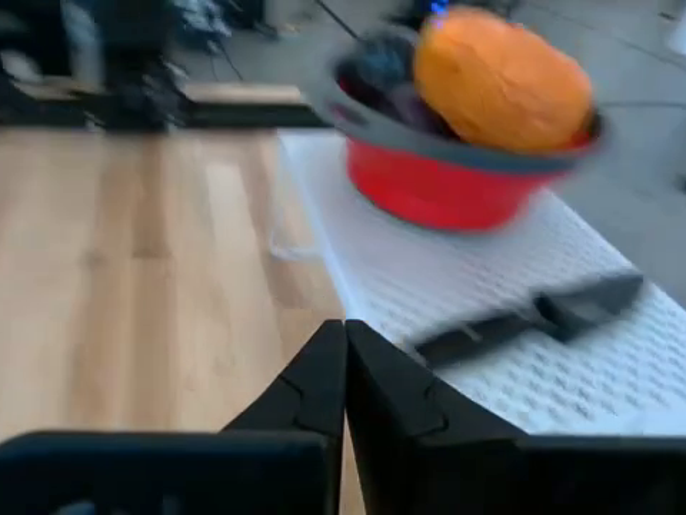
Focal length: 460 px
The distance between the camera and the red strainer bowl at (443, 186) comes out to 11 inches.
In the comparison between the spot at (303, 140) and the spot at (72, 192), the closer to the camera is the spot at (303, 140).
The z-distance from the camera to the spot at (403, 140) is 10 inches.
